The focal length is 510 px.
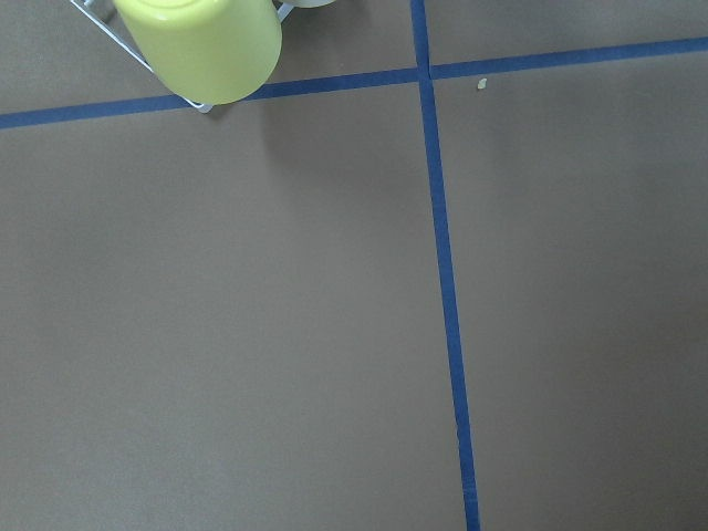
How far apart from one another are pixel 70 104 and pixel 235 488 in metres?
0.298

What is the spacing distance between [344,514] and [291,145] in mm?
269

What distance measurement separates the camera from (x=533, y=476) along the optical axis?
1.230 feet

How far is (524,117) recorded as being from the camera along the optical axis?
14.35 inches

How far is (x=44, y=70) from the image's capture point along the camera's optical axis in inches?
14.16

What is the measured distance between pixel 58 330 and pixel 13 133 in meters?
0.143

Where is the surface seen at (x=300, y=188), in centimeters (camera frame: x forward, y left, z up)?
(36.5, 3.8, 5.7)

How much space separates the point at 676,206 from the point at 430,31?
0.706 feet

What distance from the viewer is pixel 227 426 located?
37.1 centimetres

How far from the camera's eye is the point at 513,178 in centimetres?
36.6

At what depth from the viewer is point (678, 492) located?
1.234ft

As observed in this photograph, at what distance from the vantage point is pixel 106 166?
0.363 m

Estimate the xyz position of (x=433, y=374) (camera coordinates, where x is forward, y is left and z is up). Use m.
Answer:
(0.371, -0.057, -0.076)

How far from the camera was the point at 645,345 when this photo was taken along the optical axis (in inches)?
14.63

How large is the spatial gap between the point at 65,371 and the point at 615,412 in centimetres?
39.8

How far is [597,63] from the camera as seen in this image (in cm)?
36.4

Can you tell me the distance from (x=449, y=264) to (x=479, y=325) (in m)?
0.049

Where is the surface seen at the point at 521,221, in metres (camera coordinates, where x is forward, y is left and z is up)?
(0.367, -0.119, 0.033)
